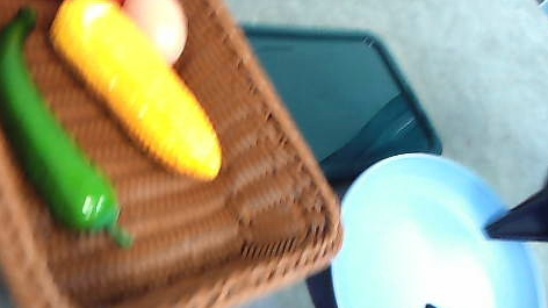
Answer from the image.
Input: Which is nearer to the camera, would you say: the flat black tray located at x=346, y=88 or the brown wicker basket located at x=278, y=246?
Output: the brown wicker basket
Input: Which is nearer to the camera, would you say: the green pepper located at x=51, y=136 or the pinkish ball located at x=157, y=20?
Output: the green pepper
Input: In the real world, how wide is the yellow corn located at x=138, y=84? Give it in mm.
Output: about 47 mm
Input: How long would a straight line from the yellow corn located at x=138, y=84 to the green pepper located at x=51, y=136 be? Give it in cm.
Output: about 6.2 cm
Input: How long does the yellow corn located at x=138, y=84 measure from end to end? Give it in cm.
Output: about 13.9 cm
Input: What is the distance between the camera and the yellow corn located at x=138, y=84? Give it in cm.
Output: about 31.8 cm
